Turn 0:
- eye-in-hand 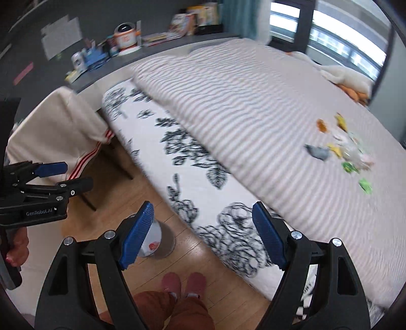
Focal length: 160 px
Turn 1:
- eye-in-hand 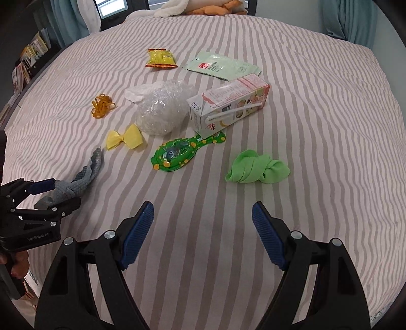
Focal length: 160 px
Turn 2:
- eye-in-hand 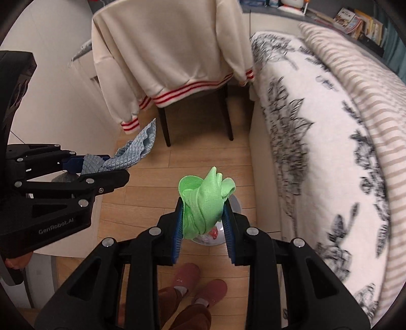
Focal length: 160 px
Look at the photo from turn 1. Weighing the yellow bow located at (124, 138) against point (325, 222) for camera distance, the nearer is point (325, 222).
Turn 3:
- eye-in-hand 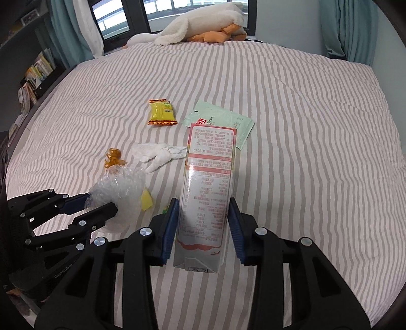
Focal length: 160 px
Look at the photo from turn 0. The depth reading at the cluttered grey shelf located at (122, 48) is 78.4 centimetres.
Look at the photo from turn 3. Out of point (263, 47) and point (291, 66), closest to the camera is point (291, 66).
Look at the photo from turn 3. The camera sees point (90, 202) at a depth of 13.7 centimetres.
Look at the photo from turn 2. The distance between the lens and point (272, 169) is 46.0 centimetres.
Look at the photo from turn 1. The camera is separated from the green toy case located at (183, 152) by 19.9 centimetres.
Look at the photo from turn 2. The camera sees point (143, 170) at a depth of 95.6 centimetres.
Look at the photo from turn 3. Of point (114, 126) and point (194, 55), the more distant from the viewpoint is point (194, 55).
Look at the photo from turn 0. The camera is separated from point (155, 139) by 46.1 centimetres.
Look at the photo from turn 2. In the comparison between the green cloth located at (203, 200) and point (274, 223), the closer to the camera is the green cloth located at (203, 200).
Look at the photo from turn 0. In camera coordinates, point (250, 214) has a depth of 33.5 centimetres.
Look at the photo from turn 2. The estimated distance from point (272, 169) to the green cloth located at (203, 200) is 42.0 centimetres.
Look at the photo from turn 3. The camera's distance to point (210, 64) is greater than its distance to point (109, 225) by 31.4 centimetres.
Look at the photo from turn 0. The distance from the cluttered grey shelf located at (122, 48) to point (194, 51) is 54.3 centimetres.
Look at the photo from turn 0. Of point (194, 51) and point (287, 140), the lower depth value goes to point (287, 140).
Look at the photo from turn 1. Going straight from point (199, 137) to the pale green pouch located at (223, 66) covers 17.4 centimetres.
